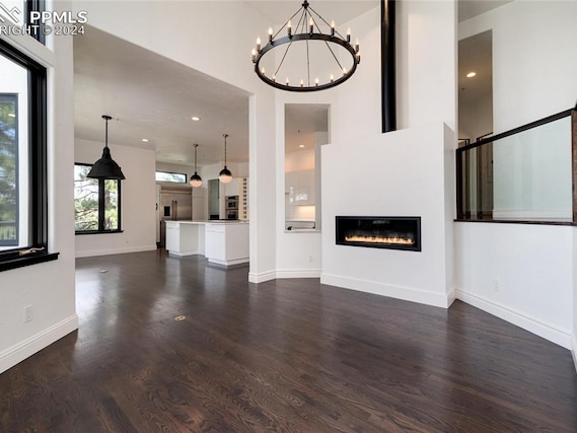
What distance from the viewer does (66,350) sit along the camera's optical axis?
7.74ft

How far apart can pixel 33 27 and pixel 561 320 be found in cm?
537

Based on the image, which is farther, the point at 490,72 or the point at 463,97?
the point at 463,97

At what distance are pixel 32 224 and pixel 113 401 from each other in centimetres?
182

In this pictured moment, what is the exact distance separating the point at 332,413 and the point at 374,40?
494 centimetres

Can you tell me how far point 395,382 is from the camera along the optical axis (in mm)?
1905

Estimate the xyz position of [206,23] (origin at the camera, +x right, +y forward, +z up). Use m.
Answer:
(-1.14, 3.81, 2.67)

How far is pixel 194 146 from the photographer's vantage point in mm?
8135

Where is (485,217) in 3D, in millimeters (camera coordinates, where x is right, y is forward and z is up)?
(2481, 3519, -11)

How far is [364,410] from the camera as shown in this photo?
5.39 feet

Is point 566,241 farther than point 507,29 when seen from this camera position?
No

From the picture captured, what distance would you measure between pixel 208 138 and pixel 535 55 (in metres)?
6.52

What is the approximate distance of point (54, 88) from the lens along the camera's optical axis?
2543 mm

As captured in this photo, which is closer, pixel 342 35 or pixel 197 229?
pixel 342 35

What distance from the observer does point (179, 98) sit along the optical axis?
471 cm

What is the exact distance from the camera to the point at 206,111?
17.4 feet

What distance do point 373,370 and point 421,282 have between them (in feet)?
6.26

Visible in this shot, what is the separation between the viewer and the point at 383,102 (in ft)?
13.2

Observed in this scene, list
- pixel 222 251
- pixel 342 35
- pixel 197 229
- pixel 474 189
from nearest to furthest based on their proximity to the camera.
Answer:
1. pixel 474 189
2. pixel 342 35
3. pixel 222 251
4. pixel 197 229

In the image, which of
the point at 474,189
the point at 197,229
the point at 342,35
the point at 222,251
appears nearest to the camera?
the point at 474,189

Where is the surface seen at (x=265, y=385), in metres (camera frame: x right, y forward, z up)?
(-0.16, 1.87, -1.14)

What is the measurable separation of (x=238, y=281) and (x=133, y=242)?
5.22m

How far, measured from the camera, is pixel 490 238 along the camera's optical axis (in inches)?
128
